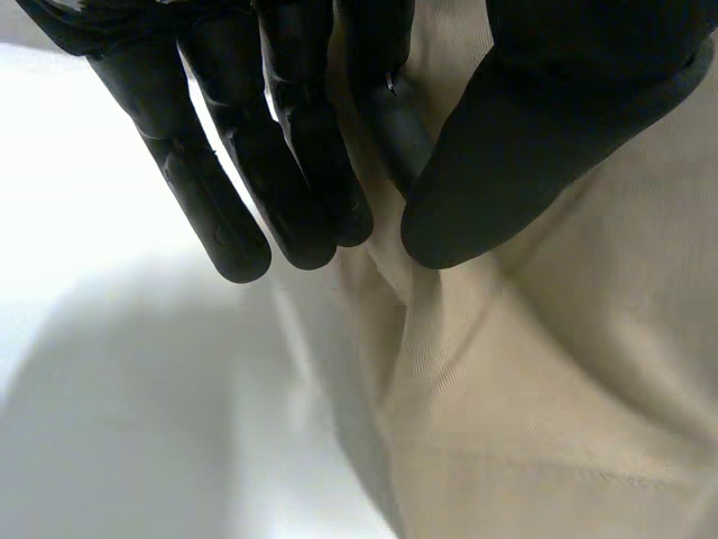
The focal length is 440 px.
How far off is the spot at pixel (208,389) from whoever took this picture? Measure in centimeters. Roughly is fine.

33 cm

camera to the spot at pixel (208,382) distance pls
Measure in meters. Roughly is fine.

0.33 m

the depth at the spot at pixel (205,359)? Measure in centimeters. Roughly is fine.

34 cm

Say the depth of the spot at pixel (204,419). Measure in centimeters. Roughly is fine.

32 cm

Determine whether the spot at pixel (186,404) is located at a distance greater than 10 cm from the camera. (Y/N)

Y

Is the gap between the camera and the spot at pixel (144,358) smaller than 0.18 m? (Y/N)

N

